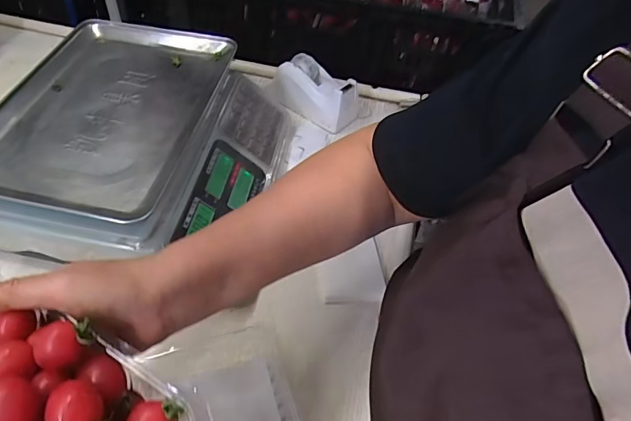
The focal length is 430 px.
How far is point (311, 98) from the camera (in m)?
0.669
